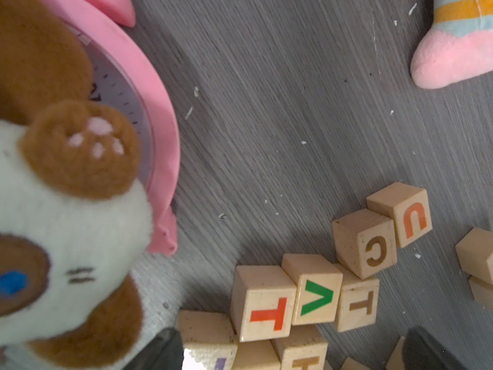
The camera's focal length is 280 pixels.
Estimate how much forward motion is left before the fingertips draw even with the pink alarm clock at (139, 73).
about 0.05 m
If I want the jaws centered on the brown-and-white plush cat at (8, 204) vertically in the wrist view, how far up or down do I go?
up 0.05 m
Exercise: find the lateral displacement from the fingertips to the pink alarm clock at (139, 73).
left 0.05 m
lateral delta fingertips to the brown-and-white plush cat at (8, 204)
left 0.07 m
